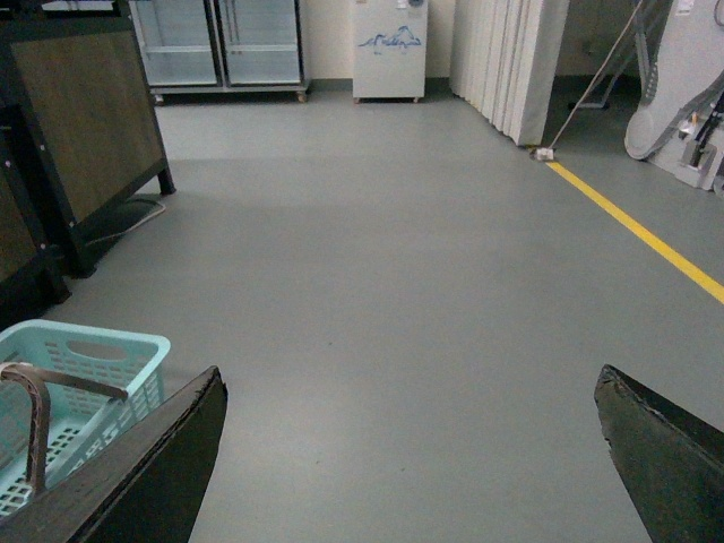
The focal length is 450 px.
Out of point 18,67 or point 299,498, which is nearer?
point 299,498

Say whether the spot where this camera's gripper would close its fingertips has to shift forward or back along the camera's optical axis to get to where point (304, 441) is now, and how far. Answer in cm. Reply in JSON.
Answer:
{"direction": "forward", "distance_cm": 65.8}

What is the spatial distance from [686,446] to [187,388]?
0.289ft

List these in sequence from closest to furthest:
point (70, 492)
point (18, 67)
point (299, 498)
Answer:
point (70, 492) → point (299, 498) → point (18, 67)

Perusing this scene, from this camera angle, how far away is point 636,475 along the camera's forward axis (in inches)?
3.40

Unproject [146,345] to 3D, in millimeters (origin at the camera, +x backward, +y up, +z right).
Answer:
(-702, -107, -339)

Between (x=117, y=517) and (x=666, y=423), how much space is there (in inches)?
3.62

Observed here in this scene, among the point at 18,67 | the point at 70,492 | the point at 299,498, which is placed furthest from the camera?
the point at 18,67

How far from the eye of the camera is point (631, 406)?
0.087 m

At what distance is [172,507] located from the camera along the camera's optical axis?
0.080m

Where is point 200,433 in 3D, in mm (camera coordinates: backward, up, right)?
(-88, -31, -32)

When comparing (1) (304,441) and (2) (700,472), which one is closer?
(2) (700,472)

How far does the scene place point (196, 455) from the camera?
0.087 meters

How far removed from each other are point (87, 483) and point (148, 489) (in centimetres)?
1.4

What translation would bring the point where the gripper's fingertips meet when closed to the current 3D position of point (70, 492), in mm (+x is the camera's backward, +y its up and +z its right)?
(42, -6, -46)

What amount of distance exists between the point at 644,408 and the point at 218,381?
0.084 metres

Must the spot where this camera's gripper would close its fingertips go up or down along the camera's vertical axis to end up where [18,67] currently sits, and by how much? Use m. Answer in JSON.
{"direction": "up", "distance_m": 0.478}

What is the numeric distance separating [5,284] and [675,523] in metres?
1.215

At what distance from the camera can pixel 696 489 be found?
2.91 inches

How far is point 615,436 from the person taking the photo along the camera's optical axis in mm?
91

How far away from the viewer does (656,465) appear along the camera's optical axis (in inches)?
3.20

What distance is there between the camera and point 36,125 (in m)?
1.010

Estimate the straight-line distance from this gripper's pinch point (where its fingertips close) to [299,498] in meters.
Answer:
0.655

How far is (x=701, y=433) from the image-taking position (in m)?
0.076

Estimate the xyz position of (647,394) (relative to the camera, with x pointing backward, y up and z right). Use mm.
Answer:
(-87, -23, 55)
